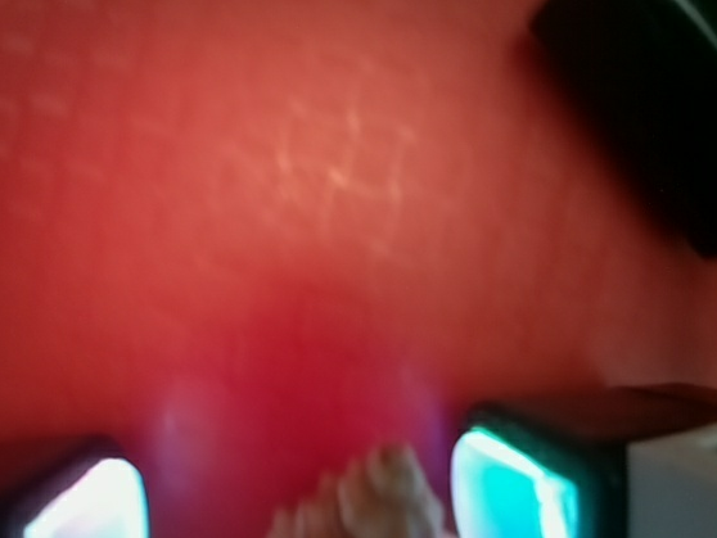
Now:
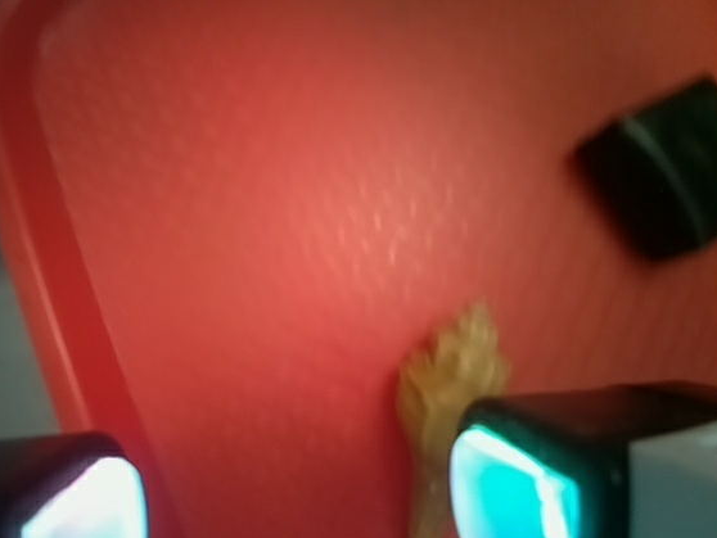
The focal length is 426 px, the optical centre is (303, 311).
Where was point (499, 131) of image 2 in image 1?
[343, 22]
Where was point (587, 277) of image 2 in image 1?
[565, 295]
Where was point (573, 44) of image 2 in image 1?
out of view
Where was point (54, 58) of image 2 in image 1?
out of view
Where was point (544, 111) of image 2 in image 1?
out of view
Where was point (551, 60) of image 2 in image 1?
out of view
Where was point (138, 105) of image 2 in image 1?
out of view
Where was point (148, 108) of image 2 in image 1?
out of view
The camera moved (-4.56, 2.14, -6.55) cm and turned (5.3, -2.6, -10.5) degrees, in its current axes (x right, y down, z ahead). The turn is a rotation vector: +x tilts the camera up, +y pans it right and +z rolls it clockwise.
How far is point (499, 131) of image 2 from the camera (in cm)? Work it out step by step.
Match in image 1: (343, 22)
Lens distortion: too large to triangulate
Estimated depth ≈ 13.0 cm
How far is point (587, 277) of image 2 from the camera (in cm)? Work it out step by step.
Match in image 1: (565, 295)
Lens distortion: too large to triangulate
Estimated depth ≈ 12.7 cm
